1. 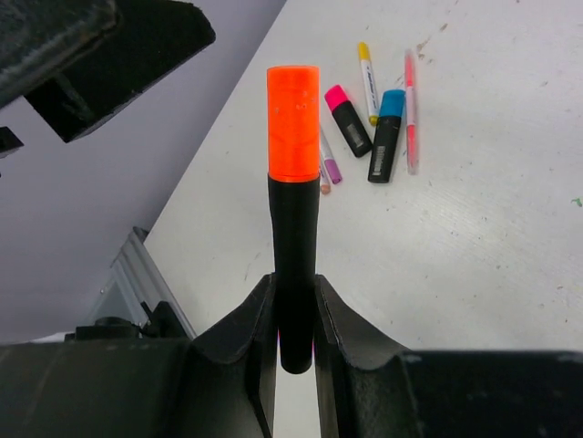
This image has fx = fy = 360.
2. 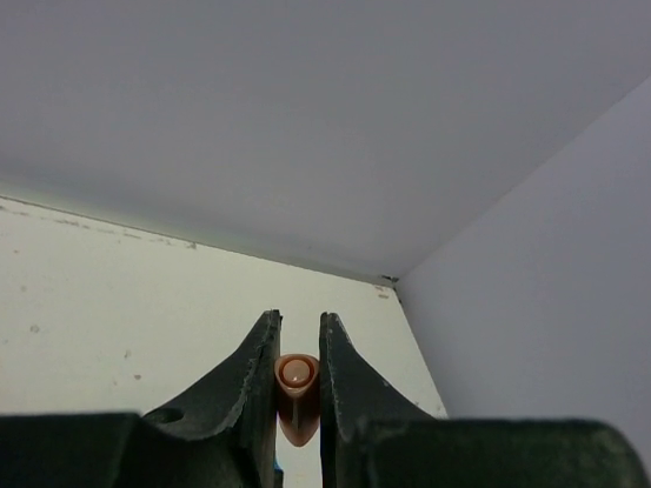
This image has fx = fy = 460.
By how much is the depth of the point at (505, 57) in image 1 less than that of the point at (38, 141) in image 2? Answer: 0.158 meters
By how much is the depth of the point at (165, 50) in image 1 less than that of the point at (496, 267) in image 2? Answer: 0.713 meters
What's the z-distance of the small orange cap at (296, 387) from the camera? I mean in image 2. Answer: roughly 0.116 meters
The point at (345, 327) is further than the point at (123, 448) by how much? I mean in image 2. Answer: roughly 0.723 meters
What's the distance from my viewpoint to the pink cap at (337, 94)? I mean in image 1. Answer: roughly 0.441 meters
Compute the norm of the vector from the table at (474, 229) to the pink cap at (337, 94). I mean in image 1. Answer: roughly 0.232 meters
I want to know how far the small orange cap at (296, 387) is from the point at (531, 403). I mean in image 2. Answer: roughly 0.748 meters
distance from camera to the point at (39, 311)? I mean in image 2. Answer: roughly 0.457 meters
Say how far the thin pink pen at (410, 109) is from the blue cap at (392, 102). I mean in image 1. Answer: roughly 0.021 meters
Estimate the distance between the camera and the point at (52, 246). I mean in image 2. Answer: roughly 0.509 meters
